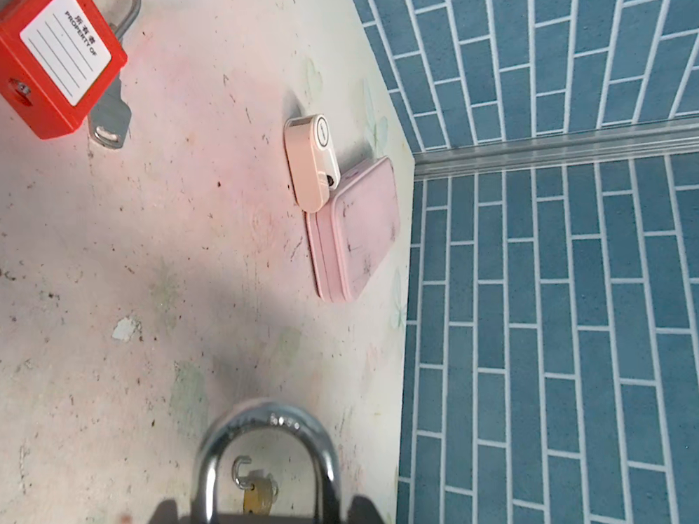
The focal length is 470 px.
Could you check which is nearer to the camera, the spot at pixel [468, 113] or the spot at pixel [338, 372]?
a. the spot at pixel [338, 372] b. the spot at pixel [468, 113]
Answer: a. the spot at pixel [338, 372]
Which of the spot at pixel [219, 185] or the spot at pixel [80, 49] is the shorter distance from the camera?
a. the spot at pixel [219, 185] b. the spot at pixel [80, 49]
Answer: b. the spot at pixel [80, 49]
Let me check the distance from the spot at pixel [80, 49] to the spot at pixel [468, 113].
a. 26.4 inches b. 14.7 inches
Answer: a. 26.4 inches
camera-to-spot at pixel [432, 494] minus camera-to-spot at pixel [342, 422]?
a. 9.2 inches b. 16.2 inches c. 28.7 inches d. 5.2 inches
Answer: a. 9.2 inches
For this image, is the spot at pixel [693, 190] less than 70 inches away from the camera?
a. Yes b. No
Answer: a. Yes
